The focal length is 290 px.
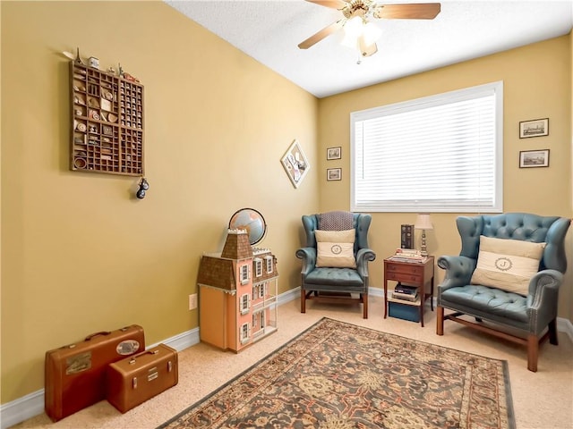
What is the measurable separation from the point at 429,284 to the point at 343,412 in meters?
2.08

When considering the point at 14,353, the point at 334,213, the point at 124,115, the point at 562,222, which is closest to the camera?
the point at 14,353

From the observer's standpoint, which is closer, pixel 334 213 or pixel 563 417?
pixel 563 417

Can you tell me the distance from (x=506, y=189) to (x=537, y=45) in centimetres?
142

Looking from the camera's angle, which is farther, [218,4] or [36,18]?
[218,4]

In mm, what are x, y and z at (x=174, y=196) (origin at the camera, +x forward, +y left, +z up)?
(2369, 924, 151)

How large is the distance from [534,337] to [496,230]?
3.56 feet

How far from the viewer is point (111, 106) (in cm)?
193

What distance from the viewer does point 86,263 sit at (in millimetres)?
1869

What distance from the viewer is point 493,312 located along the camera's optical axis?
2203 millimetres

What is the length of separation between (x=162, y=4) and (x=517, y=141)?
3515mm

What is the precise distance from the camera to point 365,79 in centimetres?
364

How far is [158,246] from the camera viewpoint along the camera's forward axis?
2270 mm

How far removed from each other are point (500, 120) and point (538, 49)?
70 cm

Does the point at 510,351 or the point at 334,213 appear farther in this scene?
the point at 334,213

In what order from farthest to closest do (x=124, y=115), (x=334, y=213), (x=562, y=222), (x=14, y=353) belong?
(x=334, y=213) > (x=562, y=222) > (x=124, y=115) > (x=14, y=353)

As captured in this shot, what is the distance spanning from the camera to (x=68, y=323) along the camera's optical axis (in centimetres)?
179

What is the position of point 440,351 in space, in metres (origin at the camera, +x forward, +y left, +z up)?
(2.33, -1.24, -1.11)

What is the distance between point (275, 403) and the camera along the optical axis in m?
1.72

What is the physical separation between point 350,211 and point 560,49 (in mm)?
2619

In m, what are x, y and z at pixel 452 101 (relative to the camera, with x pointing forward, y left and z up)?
(3.27, -1.89, 1.29)

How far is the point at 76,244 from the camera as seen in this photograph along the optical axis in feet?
5.97

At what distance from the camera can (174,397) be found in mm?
1788
